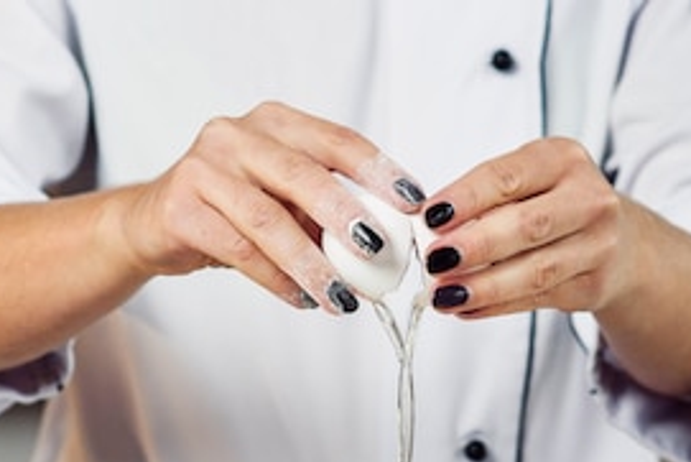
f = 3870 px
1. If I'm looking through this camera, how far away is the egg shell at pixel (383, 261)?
Somewhere near 2027 mm.
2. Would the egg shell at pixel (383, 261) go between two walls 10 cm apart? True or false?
true
